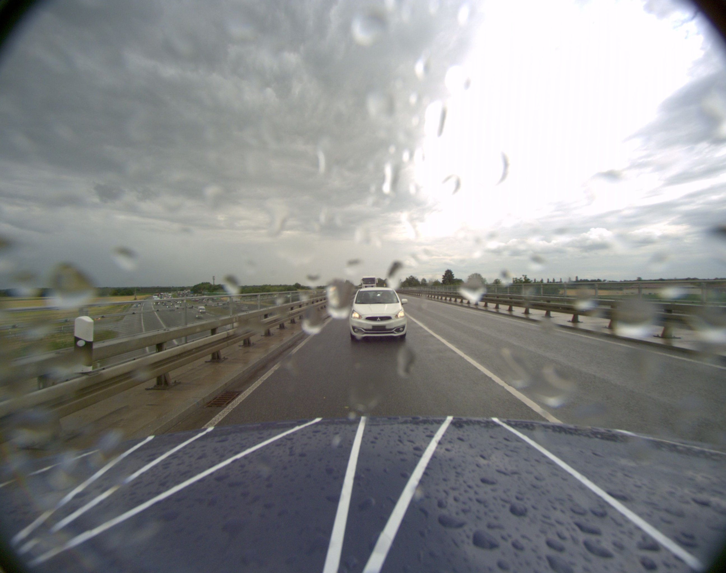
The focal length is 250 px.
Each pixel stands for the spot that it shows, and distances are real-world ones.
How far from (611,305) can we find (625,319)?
737mm

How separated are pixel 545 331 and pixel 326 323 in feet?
27.7

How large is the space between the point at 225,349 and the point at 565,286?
1553 centimetres

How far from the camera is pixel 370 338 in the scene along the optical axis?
25.8 feet

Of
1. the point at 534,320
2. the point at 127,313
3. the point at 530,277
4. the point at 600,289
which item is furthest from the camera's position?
the point at 530,277

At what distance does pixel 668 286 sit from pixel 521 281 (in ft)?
204

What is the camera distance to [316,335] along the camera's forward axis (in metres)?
8.92

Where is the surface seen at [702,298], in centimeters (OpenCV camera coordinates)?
(1037, 29, 781)

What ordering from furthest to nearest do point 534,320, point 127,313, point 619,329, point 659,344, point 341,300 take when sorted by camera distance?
point 341,300, point 534,320, point 619,329, point 659,344, point 127,313

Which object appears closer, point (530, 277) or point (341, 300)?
point (341, 300)

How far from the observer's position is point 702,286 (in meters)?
7.82

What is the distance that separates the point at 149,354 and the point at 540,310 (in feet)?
39.5

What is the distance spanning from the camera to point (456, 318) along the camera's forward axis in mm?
11872

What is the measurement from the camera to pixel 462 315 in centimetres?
1310

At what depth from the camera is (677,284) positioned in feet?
27.5

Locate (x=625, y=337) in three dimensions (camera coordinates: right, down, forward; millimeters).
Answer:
(6982, 1279, 6810)

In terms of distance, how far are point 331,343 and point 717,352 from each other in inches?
333

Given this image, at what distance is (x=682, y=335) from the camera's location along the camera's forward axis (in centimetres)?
548

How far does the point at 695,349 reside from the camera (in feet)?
17.9

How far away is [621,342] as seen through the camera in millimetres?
6332

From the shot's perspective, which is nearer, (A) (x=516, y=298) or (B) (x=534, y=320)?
(B) (x=534, y=320)

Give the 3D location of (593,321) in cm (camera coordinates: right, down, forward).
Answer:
(690, 95, 767)
